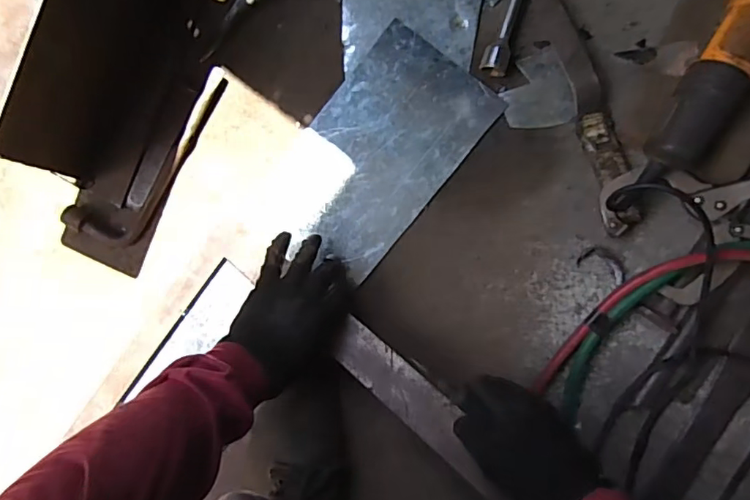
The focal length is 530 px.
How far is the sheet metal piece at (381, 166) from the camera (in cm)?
66.9
